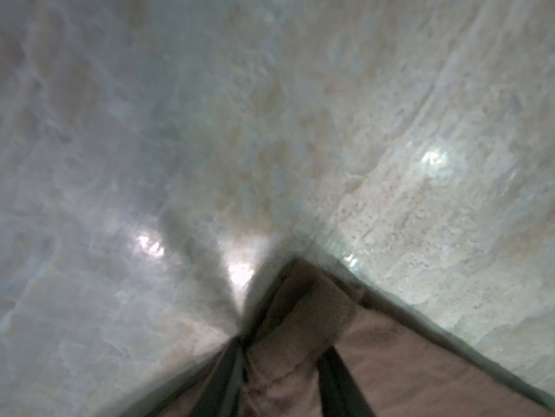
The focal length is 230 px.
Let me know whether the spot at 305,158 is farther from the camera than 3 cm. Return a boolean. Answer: true
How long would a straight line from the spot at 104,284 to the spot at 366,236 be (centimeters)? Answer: 9.1 cm
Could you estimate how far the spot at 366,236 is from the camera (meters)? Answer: 0.088 m
